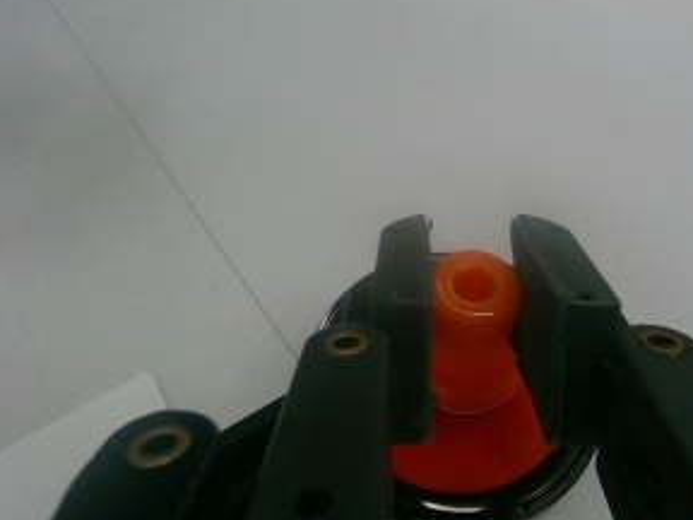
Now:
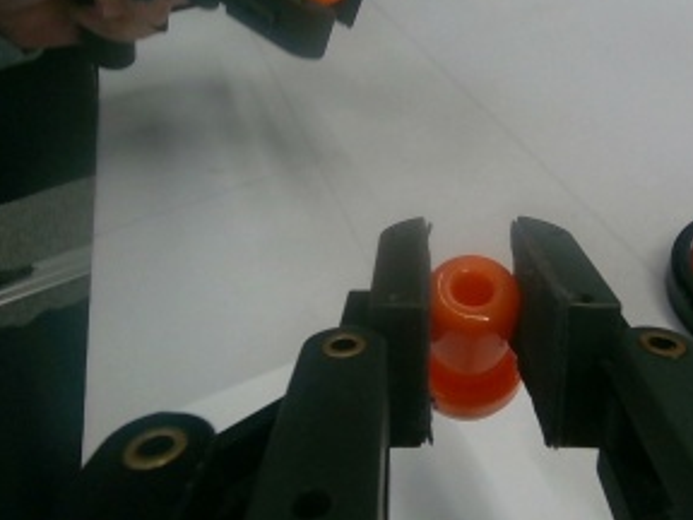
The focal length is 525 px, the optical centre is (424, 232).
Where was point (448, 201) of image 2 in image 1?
[30, 279]
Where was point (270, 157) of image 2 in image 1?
out of view
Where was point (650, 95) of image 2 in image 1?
[355, 91]
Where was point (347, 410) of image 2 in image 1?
on the gripper
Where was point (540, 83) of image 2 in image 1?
[219, 81]
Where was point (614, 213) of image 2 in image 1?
[269, 273]
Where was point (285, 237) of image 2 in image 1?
out of view
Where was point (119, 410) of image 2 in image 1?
out of view
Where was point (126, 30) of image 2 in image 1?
out of view
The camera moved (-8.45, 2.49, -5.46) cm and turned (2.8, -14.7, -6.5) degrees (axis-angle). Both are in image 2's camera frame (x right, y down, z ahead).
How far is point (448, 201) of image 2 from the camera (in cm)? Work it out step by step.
Same point in image 1: (30, 279)
Lens distortion: small
Corrected for the turn = (30, 279) rotated by (-2.8, 14.7, 6.5) degrees = (205, 265)
Shift in x = 205 - 448 = -243 px
Pixels from centre = 205 - 424 = -219 px
Depth = (focal length · move right - pixels from centre · move ahead) / shift = (525 · (-8.45) - (-219) · (-5.46)) / (-243) = (-4436.25 - 1195.74) / (-243) = -5631.99 / (-243) = 23.2 cm
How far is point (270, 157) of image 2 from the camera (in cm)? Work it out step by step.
Same point in image 1: out of view, so can't triangulate
Depth by eye ≈ 26.5 cm
